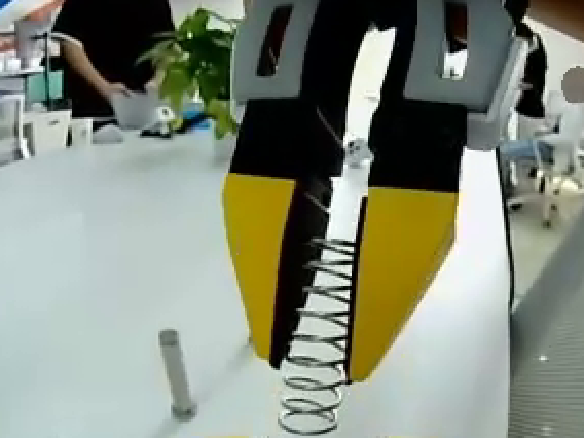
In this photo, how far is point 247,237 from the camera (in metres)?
0.11

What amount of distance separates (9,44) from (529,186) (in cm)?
523.7

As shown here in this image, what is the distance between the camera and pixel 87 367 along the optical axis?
0.905 ft

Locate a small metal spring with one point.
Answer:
(321, 338)

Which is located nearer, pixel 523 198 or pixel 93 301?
pixel 93 301

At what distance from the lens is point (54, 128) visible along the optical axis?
2744 mm

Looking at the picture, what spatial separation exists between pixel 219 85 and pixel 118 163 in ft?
1.01

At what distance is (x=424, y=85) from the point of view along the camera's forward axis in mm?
102

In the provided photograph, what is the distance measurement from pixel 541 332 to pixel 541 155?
3.79 meters

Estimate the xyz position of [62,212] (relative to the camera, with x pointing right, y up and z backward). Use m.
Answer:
(-0.356, 0.013, -0.611)

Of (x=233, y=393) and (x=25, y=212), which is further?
(x=25, y=212)

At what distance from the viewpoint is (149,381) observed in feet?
0.87

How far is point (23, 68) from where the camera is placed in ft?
10.57

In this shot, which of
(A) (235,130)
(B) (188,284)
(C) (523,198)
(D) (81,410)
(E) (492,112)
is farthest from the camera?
(C) (523,198)

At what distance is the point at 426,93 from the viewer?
101 millimetres

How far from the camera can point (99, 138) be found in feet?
4.00

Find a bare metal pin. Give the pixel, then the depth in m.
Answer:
[171, 373], 0.226 m

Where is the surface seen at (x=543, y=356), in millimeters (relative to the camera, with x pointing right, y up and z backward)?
(175, -96, -257)

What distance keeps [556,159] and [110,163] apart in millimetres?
3736
